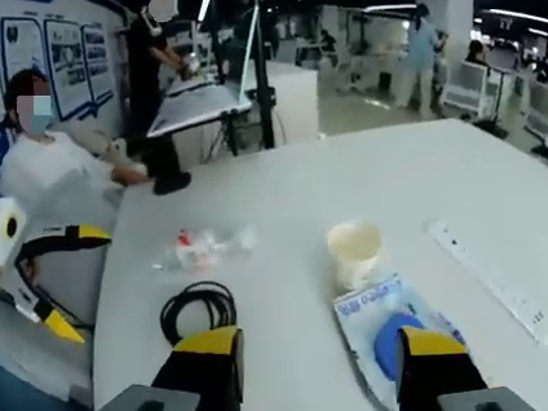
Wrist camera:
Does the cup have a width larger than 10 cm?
No.
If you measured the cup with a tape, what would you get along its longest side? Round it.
9 cm.
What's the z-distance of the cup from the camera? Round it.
33 cm.
